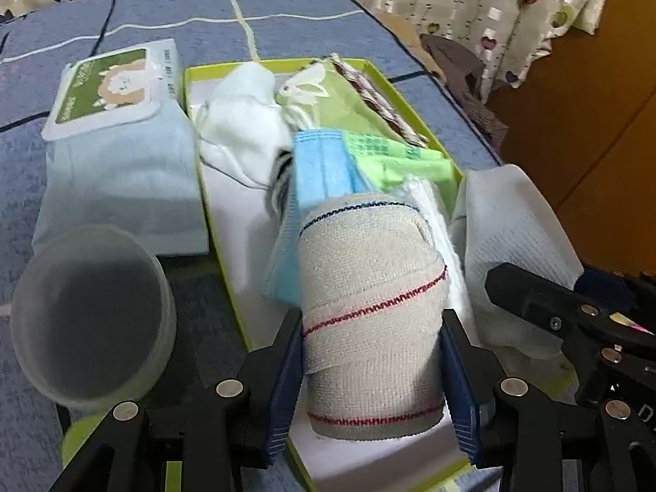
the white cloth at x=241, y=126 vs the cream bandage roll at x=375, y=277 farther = white cloth
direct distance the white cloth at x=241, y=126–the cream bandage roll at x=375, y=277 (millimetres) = 128
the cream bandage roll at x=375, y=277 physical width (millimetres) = 41
